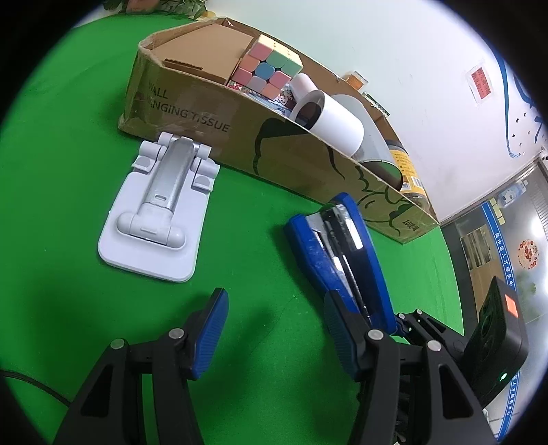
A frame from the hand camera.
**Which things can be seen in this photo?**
There is a cardboard box holding a colourful cube and some cylindrical items, a white folding stand, a blue object with a dark and silver middle, and black gripper fingers.

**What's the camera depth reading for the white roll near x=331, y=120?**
15.0 cm

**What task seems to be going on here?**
A gripper seems to be reaching for or handling a blue object on a green table, near a box of items.

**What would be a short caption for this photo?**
Robot gripper over a green table

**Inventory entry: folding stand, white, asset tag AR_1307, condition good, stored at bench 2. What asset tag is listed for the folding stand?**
The asset tag listed for the folding stand is AR_1307.

